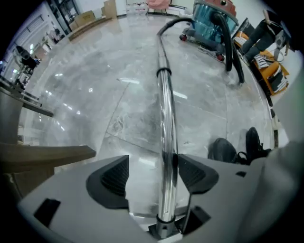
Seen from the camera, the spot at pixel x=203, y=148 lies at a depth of 20.2 cm.
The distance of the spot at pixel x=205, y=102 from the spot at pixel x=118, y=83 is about 34.7 cm.
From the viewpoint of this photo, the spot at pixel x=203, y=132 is 21.4 cm away.
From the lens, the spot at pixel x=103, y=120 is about 22.1 cm away.
